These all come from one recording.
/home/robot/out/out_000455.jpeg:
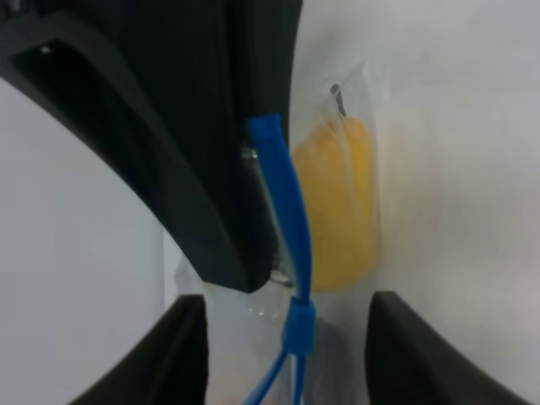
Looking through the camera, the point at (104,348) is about 44.0 centimeters away.
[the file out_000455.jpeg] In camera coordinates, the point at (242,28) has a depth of 7.9 centimeters.
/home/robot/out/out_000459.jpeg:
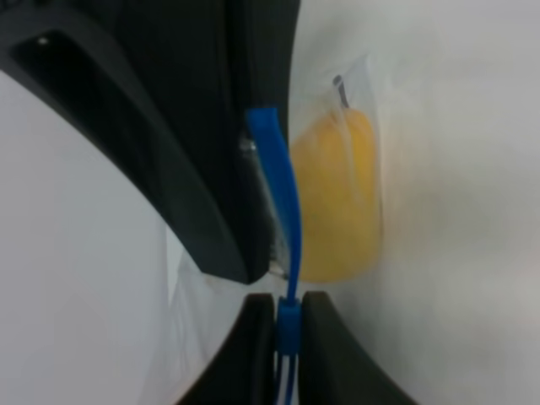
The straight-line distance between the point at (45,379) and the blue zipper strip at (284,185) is 38.7 centimeters.
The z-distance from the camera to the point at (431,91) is 21.9 centimeters.
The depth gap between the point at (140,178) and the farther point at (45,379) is 29.9 centimeters.
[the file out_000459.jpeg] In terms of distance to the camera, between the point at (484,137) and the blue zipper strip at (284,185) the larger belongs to the point at (484,137).
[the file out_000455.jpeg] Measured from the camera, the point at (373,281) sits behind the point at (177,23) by 17.4 centimeters.
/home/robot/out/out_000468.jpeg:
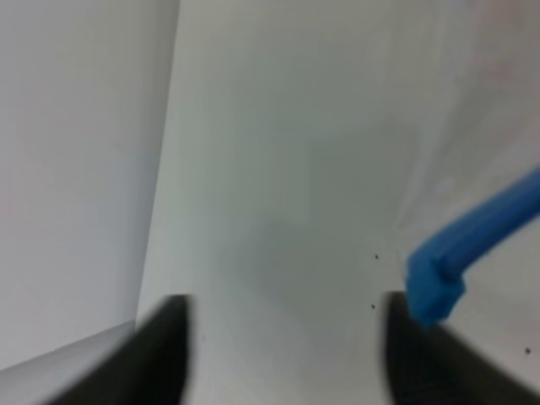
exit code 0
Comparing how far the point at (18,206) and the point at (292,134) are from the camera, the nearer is the point at (292,134).
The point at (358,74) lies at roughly 27.6 centimeters from the camera.
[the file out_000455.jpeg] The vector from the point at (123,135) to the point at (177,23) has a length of 3.5 centimeters.
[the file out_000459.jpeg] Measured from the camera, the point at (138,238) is 45.7 centimeters away.
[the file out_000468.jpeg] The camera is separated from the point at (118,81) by 42.0 centimeters.
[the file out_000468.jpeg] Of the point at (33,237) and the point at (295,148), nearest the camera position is the point at (295,148).
